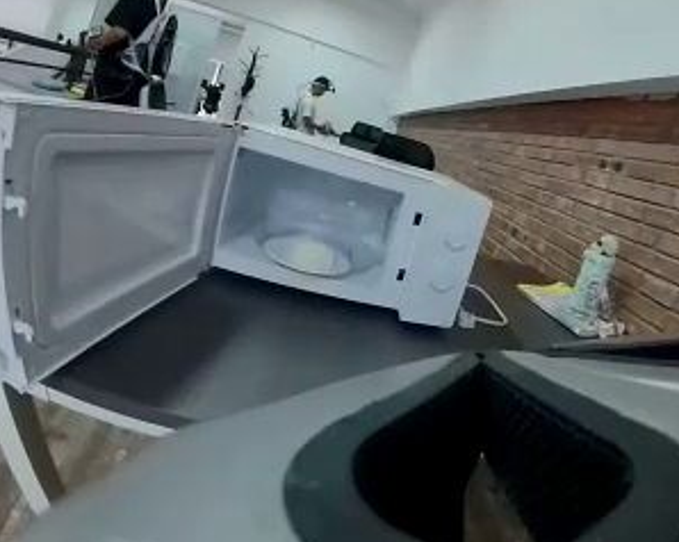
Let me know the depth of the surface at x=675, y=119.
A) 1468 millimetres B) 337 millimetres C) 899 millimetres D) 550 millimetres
D) 550 millimetres
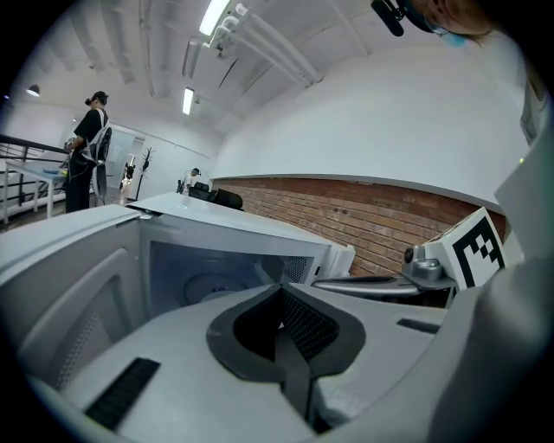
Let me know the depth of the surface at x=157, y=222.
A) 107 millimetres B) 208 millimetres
A) 107 millimetres
